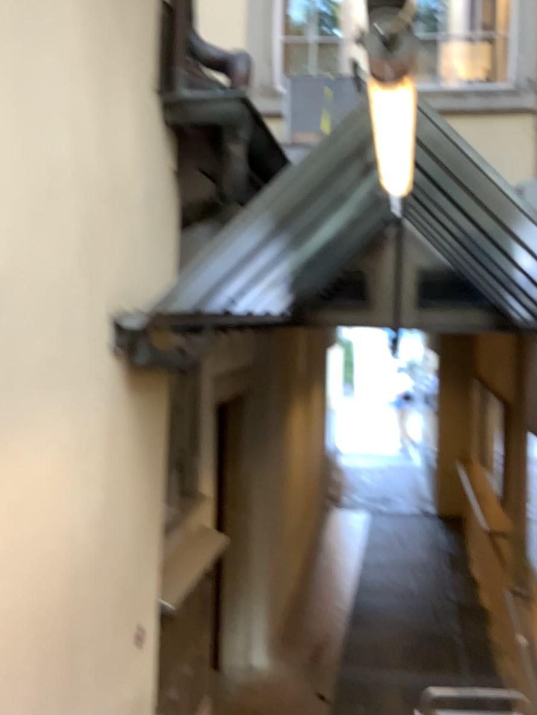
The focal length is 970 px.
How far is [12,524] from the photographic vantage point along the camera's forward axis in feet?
8.28

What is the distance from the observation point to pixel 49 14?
8.51ft

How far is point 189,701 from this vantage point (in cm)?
502

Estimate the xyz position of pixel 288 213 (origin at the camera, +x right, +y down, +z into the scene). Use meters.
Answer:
(0.08, -0.55, 3.69)

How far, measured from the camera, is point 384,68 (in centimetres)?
130

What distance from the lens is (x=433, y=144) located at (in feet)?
11.2

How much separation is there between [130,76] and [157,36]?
378mm

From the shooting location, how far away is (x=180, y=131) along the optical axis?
3754 millimetres

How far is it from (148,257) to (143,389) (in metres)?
0.52

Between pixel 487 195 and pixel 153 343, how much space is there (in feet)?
4.27

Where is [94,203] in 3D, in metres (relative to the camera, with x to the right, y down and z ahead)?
(-0.54, -0.47, 2.99)

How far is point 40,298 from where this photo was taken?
262 centimetres

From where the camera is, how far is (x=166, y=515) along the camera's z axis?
15.2 ft

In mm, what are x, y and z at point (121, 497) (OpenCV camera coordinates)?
(-524, 499, 3491)

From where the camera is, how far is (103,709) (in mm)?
3371
